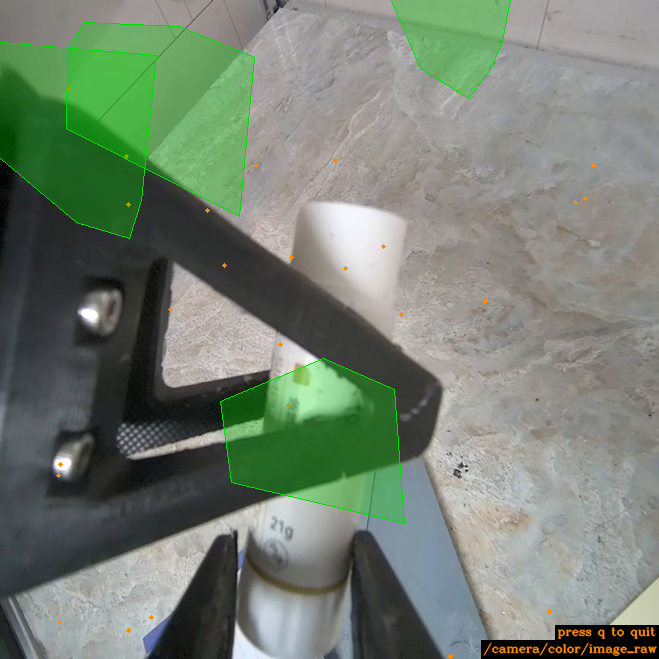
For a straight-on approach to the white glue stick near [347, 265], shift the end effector 1 centimeter to the right and 6 centimeters up.
